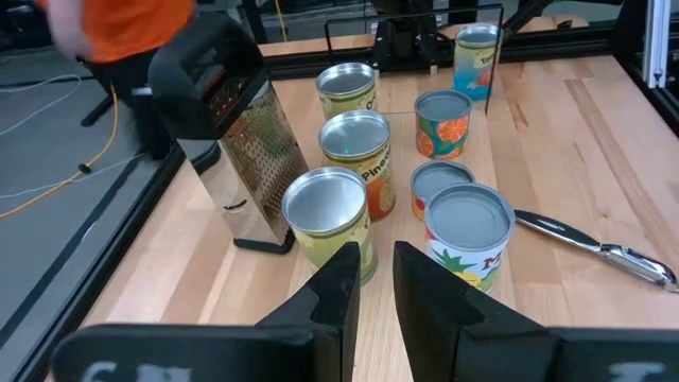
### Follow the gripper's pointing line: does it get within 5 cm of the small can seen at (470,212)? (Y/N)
N

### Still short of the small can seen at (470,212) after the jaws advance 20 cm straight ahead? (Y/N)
N

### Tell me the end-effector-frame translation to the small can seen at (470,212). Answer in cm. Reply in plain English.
Move 8.8 cm to the right, 4.8 cm down and 14.8 cm forward.

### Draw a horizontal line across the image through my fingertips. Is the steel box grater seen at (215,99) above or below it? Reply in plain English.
In the image, the steel box grater seen at (215,99) is above the fingertips.

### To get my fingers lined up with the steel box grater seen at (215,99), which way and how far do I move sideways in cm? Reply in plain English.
11.9 cm to the left.

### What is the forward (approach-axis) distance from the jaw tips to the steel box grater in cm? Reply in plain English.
20.7 cm ahead.

